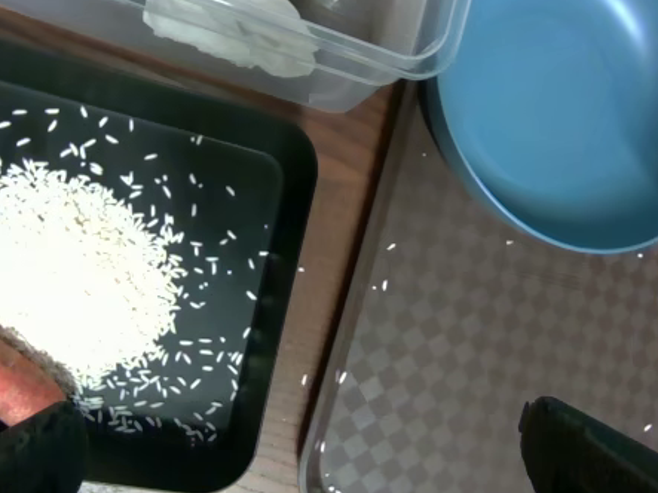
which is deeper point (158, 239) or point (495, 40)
In this photo, of point (158, 239) and point (495, 40), the more distant one is point (495, 40).
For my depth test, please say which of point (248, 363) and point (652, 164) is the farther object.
Out of point (248, 363) and point (652, 164), the one further from the camera is point (652, 164).
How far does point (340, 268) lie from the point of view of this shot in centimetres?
The distance from the camera to point (340, 268) comes out to 28.7cm.
